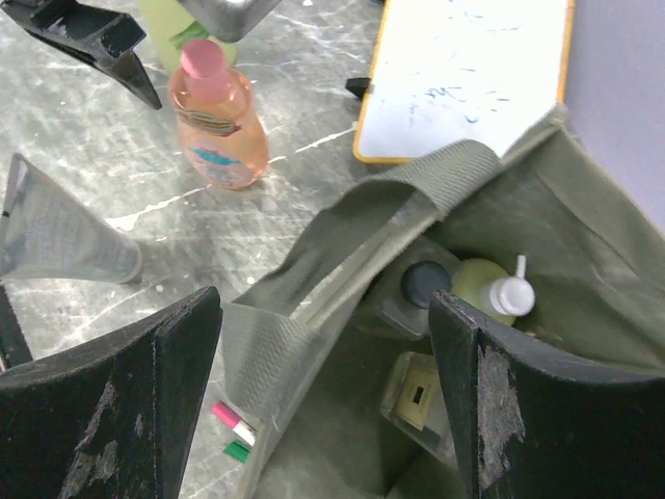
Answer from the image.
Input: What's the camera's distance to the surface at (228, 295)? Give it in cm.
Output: 44.1 cm
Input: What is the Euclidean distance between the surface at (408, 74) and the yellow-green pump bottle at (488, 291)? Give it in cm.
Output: 27.5 cm
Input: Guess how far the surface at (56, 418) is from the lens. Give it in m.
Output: 0.066 m
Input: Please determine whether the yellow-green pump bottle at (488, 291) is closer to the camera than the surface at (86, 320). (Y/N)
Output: Y
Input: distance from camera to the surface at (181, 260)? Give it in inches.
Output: 17.3 in
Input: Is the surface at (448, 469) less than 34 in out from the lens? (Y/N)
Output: Y
